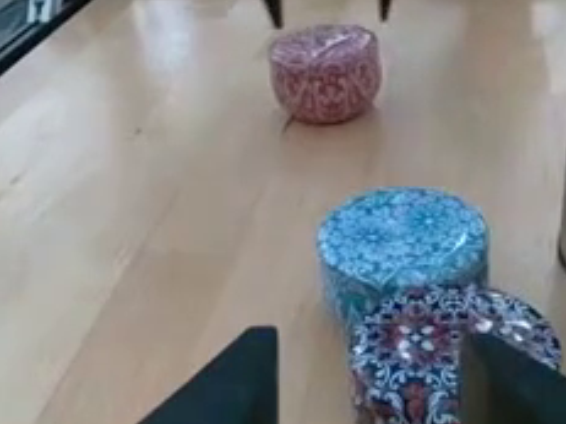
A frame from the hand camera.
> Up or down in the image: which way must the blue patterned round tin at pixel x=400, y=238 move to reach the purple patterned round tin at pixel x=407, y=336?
down
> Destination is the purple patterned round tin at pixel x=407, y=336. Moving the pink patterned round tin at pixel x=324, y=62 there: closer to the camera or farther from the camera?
closer
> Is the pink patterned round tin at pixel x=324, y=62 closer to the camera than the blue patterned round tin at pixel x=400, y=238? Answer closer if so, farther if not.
farther
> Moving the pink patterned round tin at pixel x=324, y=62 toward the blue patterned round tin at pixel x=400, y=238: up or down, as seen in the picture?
down
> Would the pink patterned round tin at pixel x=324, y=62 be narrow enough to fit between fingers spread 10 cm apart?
yes
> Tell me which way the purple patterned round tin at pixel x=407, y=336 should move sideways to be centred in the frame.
left
